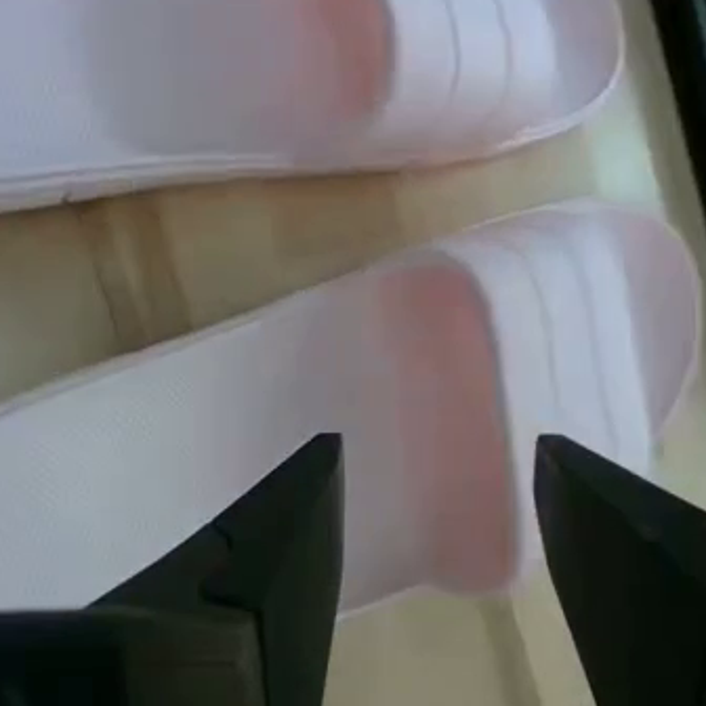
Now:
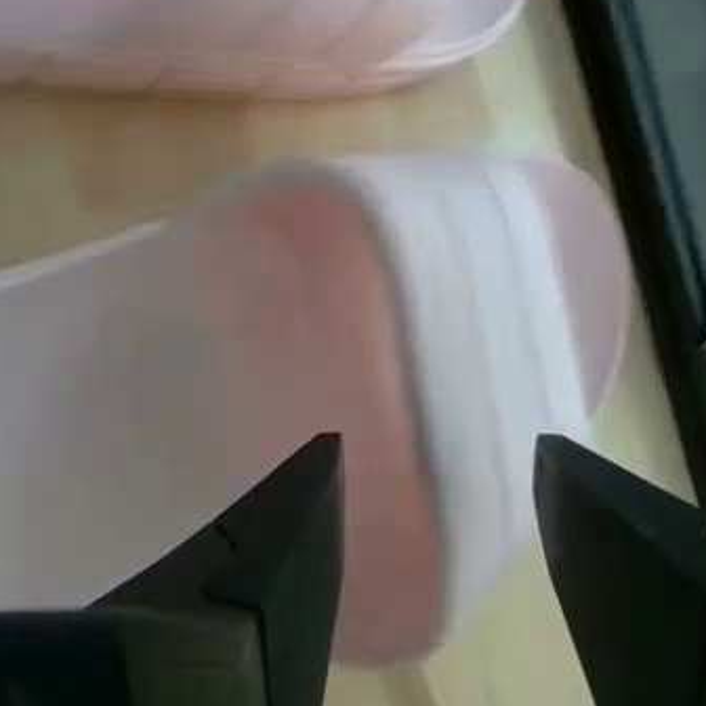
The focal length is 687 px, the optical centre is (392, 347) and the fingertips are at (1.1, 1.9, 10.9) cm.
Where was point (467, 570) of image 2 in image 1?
[530, 545]
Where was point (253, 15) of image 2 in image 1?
[408, 134]
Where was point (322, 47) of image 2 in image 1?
[456, 141]
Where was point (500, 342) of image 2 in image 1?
[576, 373]
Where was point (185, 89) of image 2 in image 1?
[355, 171]
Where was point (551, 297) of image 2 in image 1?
[621, 328]
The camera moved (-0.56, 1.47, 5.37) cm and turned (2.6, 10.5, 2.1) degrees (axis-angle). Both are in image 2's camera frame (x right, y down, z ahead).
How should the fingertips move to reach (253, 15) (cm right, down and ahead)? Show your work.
Match in image 1: (408, 134)
Lens distortion: small
Without the rotation = (408, 134) rotated by (-2.6, -10.5, -2.1) degrees = (274, 167)
Parallax in y = 167 − 15 = 152 px
Pixels from centre = 167 − 347 = -180 px
Depth = (focal length × move down − pixels from centre × move ahead) / parallax = (687 × 1.47 − (-180) × 5.37) / 152 = (1009.89 − (-966.6)) / 152 = 1976.49 / 152 = 13.0 cm
Right of the camera = (x − centre x) × depth / focal length = (253 − 392) × 13.0 / 687 = -2.6 cm
Down from the camera = (y − centre y) × depth / focal length = (15 − 347) × 13.0 / 687 = -6.3 cm
From the fingertips = (right, down, depth) − fingertips = (-2.6, -6.3, 13.0) − (1.1, 1.9, 10.9) = (-3.7, -8.2, 2.1) cm
Would the fingertips close on that exact spot? no
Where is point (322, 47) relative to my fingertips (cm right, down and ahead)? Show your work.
Match in image 1: (456, 141)
Lens distortion: small
Without the rotation = (456, 141) rotated by (-2.6, -10.5, -2.1) degrees = (323, 175)
Parallax in y = 175 − 47 = 128 px
Pixels from centre = 175 − 347 = -172 px
Depth = (focal length × move down − pixels from centre × move ahead) / parallax = (687 × 1.47 − (-172) × 5.37) / 128 = (1009.89 − (-923.64)) / 128 = 1933.53 / 128 = 15.1 cm
Right of the camera = (x − centre x) × depth / focal length = (322 − 392) × 15.1 / 687 = -1.5 cm
Down from the camera = (y − centre y) × depth / focal length = (47 − 347) × 15.1 / 687 = -6.6 cm
From the fingertips = (right, down, depth) − fingertips = (-1.5, -6.6, 15.1) − (1.1, 1.9, 10.9) = (-2.6, -8.5, 4.2) cm
Would the fingertips close on that exact spot? no
